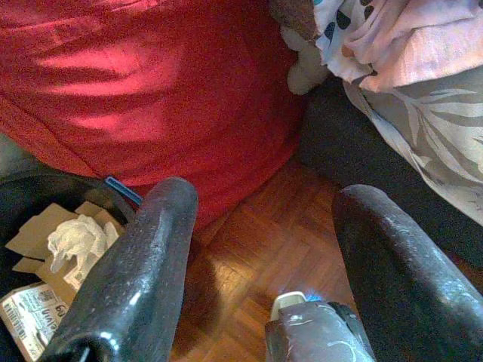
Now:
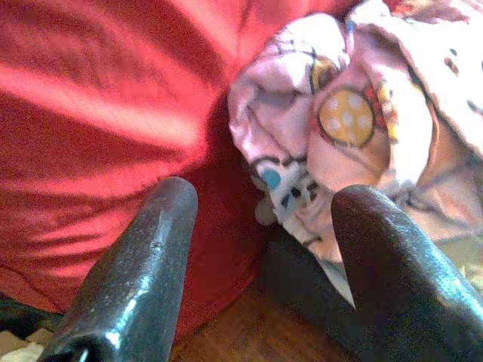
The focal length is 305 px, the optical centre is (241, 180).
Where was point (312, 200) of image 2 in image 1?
[366, 17]
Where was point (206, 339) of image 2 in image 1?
[245, 215]
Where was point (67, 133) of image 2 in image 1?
out of view
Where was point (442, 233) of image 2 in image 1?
out of view
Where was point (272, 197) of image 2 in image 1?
[317, 17]
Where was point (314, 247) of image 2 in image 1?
[367, 82]
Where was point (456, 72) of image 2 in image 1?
out of view
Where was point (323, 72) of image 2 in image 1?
out of view
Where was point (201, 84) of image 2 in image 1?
out of view
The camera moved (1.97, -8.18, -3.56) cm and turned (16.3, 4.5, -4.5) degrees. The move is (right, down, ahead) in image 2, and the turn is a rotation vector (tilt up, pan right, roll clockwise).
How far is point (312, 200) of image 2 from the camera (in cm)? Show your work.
In image 1: (366, 17)
Lens distortion: small
Without the rotation = (366, 17) rotated by (-16.3, -4.5, 4.5) degrees = (336, 127)
Disparity in y = 127 - 200 = -73 px
Pixels from centre = 127 - 180 = -53 px
Depth = (focal length × move down - pixels from centre × move ahead) / disparity = (305 × (-8.18) - (-53) × (-3.56)) / (-73) = (-2494.9 - 188.68) / (-73) = -2683.58 / (-73) = 36.8 cm
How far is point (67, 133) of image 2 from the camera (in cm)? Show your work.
In image 1: out of view, so can't triangulate
Depth ≈ 19.1 cm
